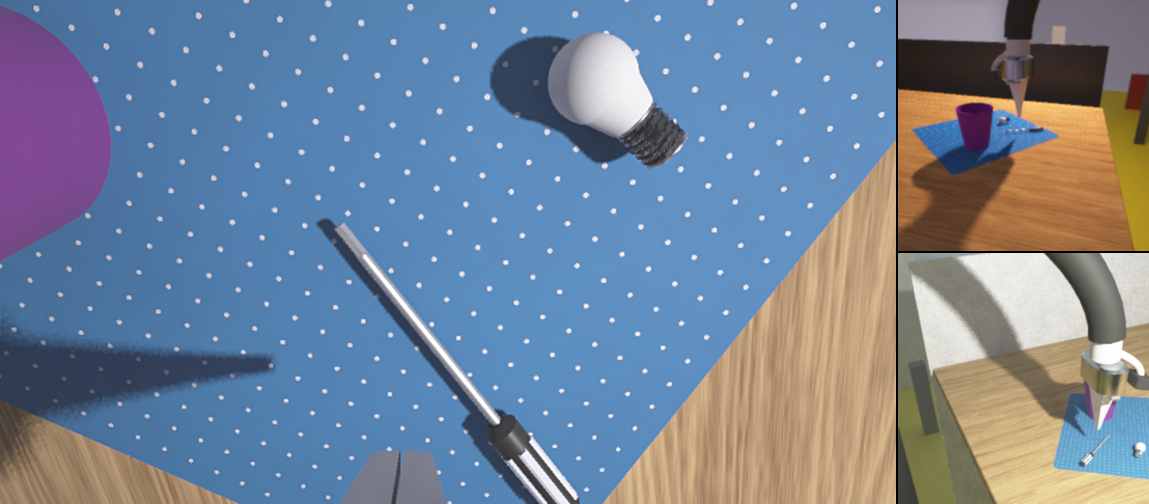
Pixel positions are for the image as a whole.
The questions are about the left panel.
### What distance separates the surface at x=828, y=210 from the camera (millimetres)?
Its depth is about 135mm.

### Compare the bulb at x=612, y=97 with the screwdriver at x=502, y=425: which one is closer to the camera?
The bulb is closest.

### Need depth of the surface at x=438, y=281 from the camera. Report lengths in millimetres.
Maybe 143mm.

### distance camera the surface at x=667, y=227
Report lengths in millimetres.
That's 137mm.

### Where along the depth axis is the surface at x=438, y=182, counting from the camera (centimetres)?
13.5cm from the camera.

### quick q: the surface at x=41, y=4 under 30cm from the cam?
yes

